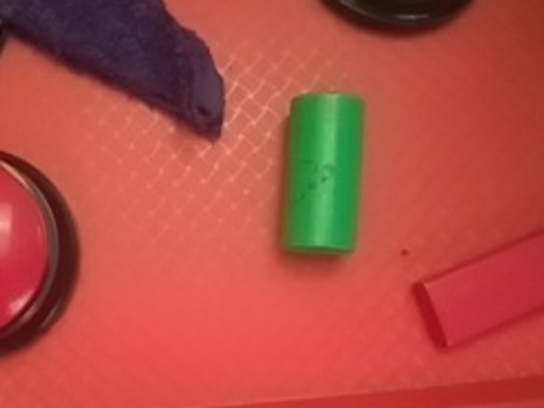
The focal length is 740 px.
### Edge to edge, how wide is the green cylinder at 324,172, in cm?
3.0 centimeters.

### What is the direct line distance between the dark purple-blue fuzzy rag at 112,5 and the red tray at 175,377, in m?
0.156 meters.

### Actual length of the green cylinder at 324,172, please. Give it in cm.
6.2 centimeters.

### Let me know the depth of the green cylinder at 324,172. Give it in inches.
11.3 inches.

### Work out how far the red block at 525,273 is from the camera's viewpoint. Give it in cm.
30.0 centimeters.

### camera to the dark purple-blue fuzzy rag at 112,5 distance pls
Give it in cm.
30.1 centimeters.

